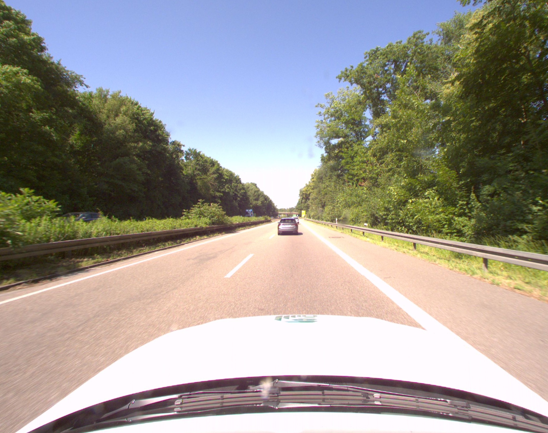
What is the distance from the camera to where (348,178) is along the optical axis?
42.6 metres

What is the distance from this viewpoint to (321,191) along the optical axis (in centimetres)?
5764

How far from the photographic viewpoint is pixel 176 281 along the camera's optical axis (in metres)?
6.55

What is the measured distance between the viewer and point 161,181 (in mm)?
51609

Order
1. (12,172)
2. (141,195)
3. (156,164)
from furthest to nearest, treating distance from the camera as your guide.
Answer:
(156,164) → (141,195) → (12,172)

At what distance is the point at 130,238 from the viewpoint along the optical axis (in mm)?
11805

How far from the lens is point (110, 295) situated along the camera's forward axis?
215 inches

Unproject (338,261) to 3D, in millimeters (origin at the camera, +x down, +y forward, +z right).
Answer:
(1509, 8891, 2230)

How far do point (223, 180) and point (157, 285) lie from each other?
3005 inches

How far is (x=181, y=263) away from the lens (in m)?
9.08

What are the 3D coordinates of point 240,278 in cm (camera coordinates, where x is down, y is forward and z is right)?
(153, 662, -80)

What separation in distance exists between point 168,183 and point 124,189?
687 inches

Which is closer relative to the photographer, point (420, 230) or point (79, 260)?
point (79, 260)

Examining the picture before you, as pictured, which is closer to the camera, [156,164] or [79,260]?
[79,260]

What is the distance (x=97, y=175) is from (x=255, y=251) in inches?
1310

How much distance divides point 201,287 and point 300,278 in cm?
229

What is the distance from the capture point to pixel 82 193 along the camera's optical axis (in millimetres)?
31235

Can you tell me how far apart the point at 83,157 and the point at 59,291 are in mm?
44218

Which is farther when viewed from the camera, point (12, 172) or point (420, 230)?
point (12, 172)

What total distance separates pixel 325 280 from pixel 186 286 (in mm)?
3253

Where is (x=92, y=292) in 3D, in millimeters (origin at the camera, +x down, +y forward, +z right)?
(1558, 5777, -3757)

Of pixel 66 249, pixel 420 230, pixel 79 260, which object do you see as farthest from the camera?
pixel 420 230

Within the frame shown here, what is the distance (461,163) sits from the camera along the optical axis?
11.4 metres
